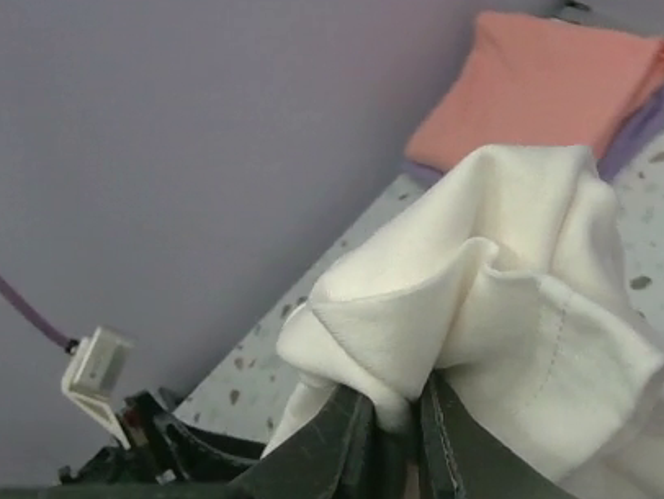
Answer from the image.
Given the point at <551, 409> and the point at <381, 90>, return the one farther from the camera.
point at <381, 90>
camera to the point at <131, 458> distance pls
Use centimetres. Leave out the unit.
40
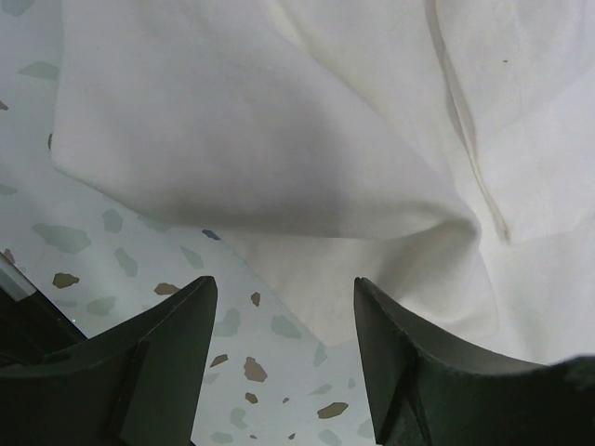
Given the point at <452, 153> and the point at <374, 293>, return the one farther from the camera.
point at <452, 153>
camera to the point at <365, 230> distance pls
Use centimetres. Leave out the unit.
17
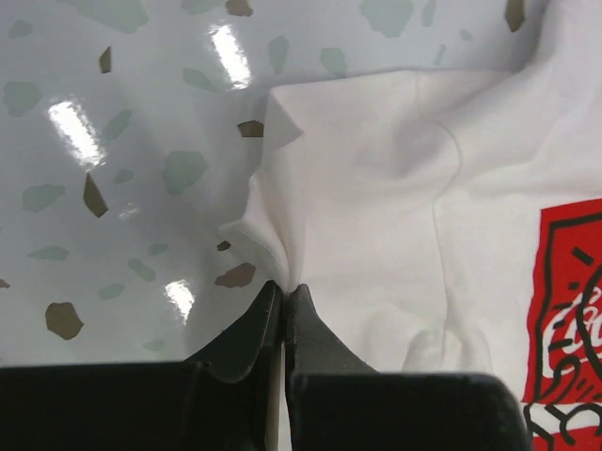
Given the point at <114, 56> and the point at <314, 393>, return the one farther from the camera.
point at <114, 56>
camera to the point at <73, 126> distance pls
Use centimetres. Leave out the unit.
15
